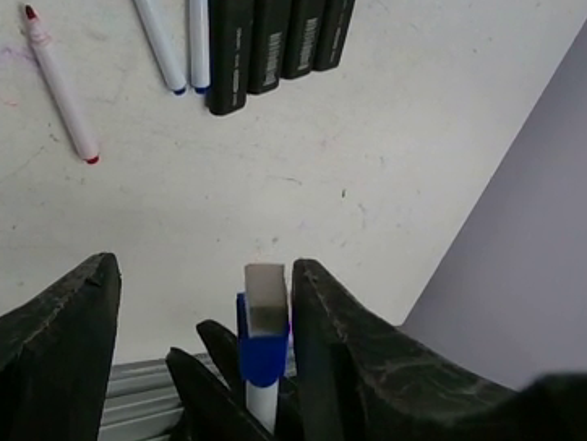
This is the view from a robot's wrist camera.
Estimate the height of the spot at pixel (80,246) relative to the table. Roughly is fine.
It's 0.00 m up.
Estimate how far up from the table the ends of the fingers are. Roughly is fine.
I'd estimate 0.17 m.
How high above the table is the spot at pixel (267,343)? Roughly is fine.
Its height is 0.19 m.
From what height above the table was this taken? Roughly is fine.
It's 0.25 m up.
